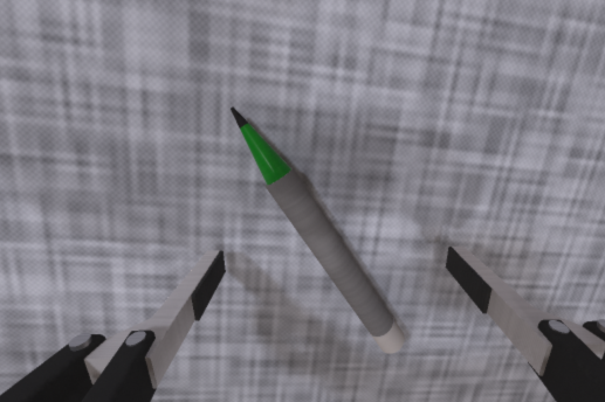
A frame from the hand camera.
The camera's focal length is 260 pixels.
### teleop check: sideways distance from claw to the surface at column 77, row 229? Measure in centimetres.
left by 12.1 centimetres

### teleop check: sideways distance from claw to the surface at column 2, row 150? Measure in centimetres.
left by 14.3 centimetres

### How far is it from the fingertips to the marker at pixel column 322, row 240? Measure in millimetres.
14 millimetres

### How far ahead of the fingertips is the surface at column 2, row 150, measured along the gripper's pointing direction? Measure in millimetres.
5 millimetres

